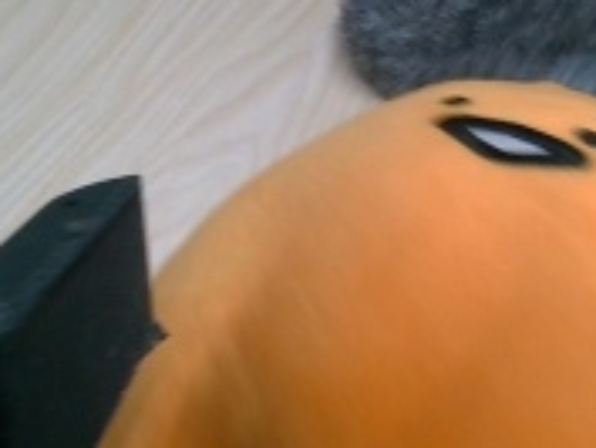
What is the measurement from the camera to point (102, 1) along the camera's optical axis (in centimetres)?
33.9

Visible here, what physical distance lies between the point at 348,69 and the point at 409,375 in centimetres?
21.4

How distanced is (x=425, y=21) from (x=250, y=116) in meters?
0.08

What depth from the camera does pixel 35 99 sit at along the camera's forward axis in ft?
0.97

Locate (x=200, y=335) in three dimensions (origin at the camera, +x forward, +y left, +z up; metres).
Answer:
(0.107, 0.014, -0.016)

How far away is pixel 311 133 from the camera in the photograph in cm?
27.6

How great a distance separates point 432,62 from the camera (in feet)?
0.90

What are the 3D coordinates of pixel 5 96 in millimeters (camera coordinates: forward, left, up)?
(297, 115, 51)

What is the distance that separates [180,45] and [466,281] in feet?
0.75

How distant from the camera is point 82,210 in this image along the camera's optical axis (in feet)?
0.28

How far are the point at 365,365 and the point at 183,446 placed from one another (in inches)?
1.05

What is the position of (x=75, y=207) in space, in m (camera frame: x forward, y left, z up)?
(0.088, 0.026, 0.002)

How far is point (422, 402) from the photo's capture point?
105 mm

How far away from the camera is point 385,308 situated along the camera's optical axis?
11.7cm

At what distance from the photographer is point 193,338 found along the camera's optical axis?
0.350ft

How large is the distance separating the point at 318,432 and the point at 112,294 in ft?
0.11

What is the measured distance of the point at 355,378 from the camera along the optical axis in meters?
0.10
